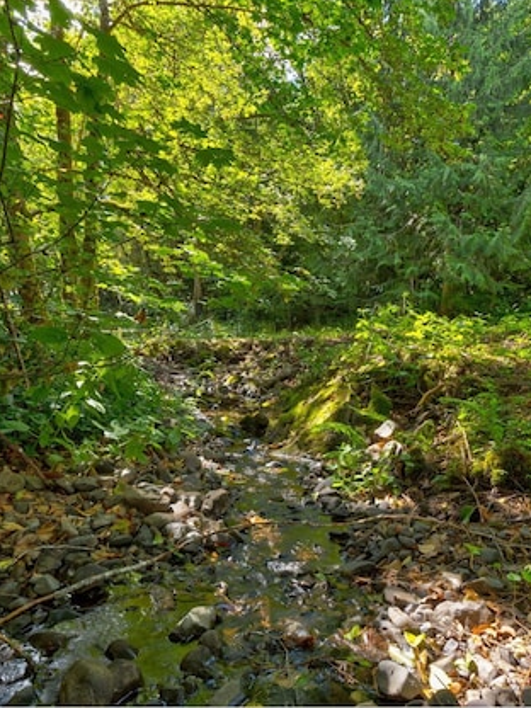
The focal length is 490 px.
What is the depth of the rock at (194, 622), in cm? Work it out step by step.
Opposite edges: (169, 639), (217, 609)
True span: about 29.2 cm
Span in the image = sqrt((217 - 169)^2 + (639 - 609)^2) = 57 px
Distance from the camera = focal length * true span / span in the image = 490 * 29.2 / 57 = 251.0 cm
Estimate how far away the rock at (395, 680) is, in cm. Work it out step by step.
Opposite edges: (374, 683), (421, 683)
True span: about 19.4 cm
Span in the image = 421 - 374 = 47 px
Distance from the camera = focal length * true span / span in the image = 490 * 19.4 / 47 = 202.3 cm
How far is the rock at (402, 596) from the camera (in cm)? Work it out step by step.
Opposite edges: (384, 587), (420, 603)
True span: about 21.4 cm
Span in the image = sqrt((420 - 384)^2 + (603 - 587)^2) = 39 px
Distance from the camera = focal length * true span / span in the image = 490 * 21.4 / 39 = 268.9 cm
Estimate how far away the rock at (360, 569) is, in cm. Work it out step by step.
Opposite edges: (338, 569), (377, 567)
True span: about 24.3 cm
Span in the image = sqrt((377 - 338)^2 + (569 - 567)^2) = 39 px
Distance from the camera = focal length * true span / span in the image = 490 * 24.3 / 39 = 305.3 cm
